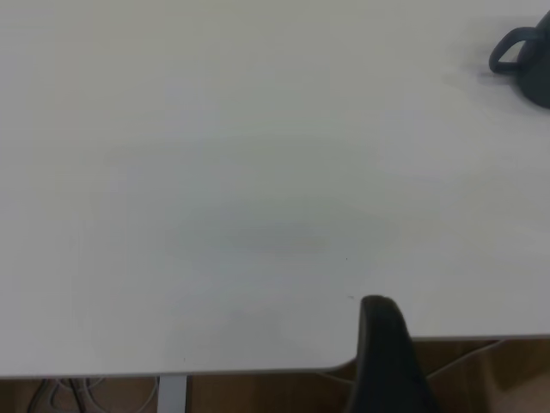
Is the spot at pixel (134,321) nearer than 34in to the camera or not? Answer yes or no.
Yes.

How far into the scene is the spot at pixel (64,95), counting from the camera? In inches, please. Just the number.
21.9

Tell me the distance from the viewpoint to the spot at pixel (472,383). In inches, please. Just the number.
46.1

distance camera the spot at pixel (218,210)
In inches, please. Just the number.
20.0

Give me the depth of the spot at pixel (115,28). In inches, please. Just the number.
23.5

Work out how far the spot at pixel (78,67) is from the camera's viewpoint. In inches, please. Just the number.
22.5

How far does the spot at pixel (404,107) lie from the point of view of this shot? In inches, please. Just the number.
22.1

